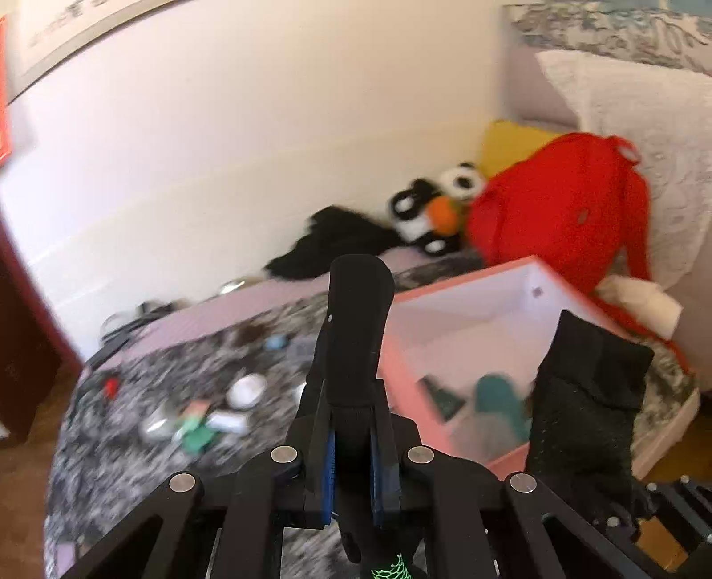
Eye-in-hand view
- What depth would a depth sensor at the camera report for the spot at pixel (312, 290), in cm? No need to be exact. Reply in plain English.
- Around 80 cm.
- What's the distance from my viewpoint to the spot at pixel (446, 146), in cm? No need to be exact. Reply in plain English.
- The spot at pixel (446, 146) sits about 88 cm away.
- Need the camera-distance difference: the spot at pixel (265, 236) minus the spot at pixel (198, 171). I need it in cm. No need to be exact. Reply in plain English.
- 16 cm.
